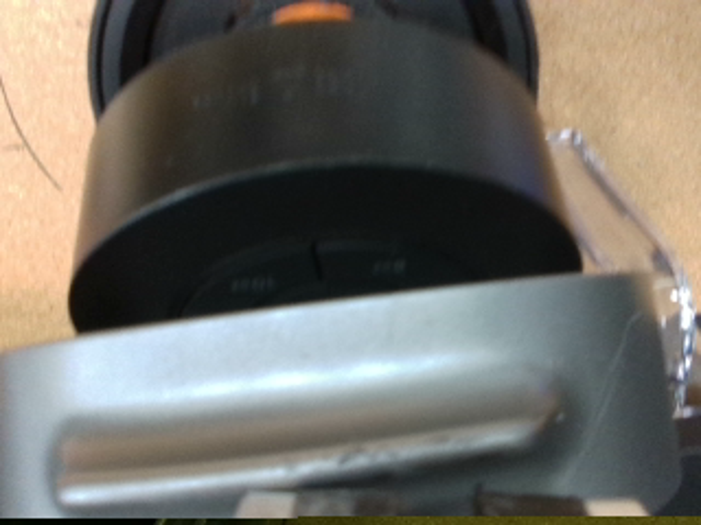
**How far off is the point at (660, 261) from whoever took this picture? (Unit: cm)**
roughly 24.2 cm

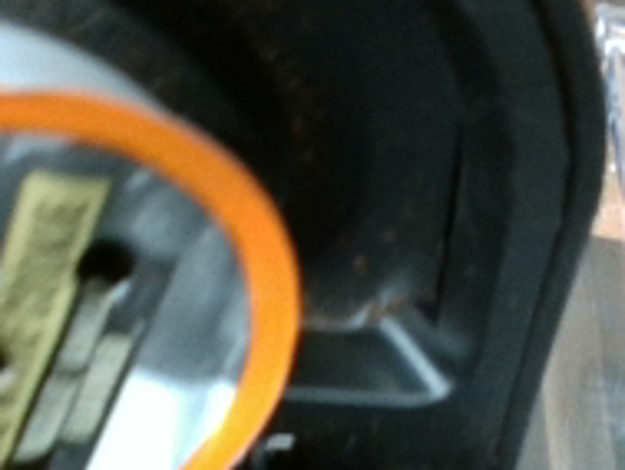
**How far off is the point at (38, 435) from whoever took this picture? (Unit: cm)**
roughly 8.6 cm

